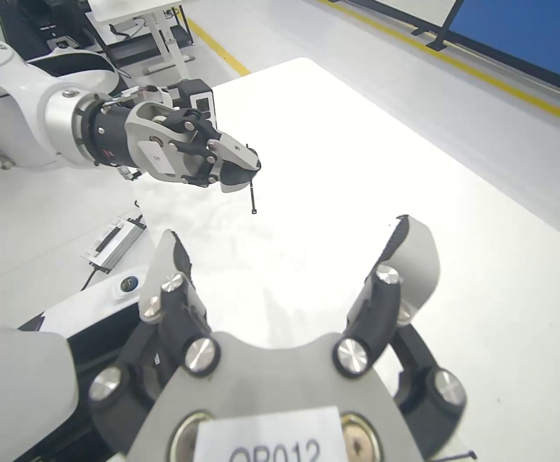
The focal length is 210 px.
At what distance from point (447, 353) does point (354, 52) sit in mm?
2233

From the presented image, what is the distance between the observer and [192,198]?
0.37m

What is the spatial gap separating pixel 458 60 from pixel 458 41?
20.4 cm

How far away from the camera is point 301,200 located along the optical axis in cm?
36.9

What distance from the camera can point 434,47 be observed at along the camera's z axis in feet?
5.47

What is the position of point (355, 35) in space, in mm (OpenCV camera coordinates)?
(656, -1704, 1830)

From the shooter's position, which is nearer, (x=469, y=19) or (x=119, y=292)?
(x=119, y=292)

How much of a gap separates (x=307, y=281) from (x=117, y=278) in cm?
65.2

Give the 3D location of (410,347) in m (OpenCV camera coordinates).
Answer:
(0.049, 0.050, 0.076)

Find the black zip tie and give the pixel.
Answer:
(253, 195)

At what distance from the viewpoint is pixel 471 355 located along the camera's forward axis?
0.845 ft

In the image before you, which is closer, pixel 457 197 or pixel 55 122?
pixel 55 122

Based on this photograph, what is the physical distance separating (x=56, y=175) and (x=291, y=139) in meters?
1.71

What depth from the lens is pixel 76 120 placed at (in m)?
0.19

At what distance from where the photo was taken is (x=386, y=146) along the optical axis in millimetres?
423

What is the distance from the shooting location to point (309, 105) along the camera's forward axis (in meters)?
0.49

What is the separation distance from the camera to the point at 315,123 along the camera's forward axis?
46.2 cm

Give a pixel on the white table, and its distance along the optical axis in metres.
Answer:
(350, 153), 0.417 metres

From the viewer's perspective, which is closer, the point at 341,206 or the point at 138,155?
the point at 138,155
